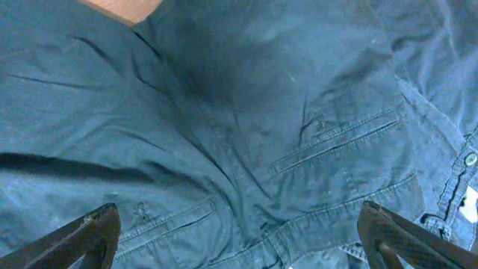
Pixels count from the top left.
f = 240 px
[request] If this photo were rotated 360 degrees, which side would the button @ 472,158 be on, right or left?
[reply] right
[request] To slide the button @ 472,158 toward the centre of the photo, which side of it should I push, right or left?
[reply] right
